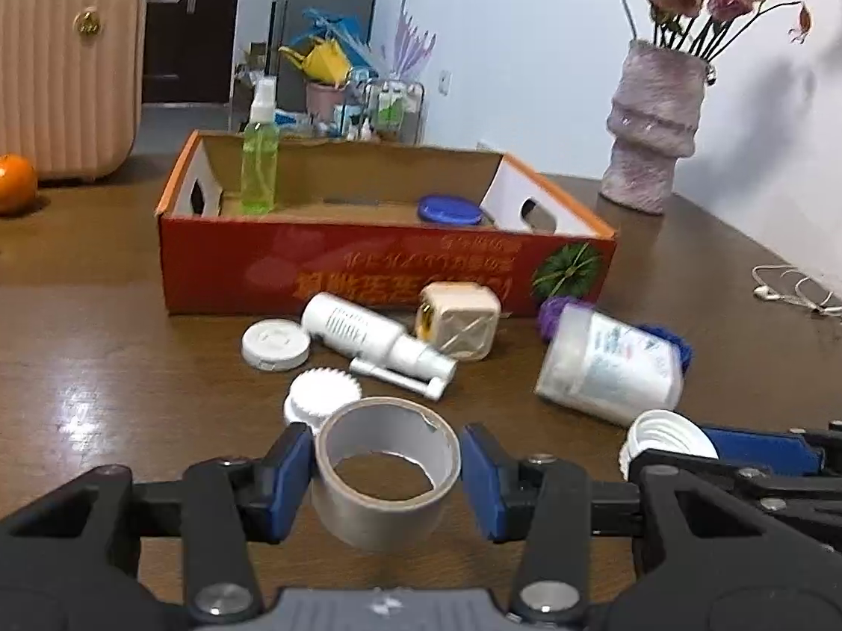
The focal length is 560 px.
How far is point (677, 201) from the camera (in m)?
0.837
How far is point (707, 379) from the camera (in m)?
0.371
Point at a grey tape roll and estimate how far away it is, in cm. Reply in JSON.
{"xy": [385, 484], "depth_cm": 25.4}
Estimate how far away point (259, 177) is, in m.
0.501
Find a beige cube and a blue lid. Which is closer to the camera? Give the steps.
Beige cube: at (459, 319), depth ~ 33.5 cm
Blue lid: at (450, 209), depth ~ 55.8 cm
Comparison: 33.5 < 55.8
Closer to the camera: beige cube
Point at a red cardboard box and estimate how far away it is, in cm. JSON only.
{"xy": [385, 267], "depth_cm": 36.4}
